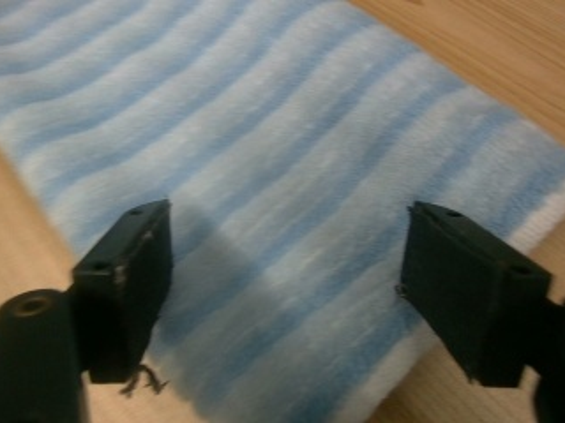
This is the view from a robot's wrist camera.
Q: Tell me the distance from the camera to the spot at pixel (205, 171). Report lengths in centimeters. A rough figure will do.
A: 12 cm
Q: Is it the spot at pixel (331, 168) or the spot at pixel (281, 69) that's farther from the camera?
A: the spot at pixel (281, 69)
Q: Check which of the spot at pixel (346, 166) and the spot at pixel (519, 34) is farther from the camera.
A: the spot at pixel (519, 34)
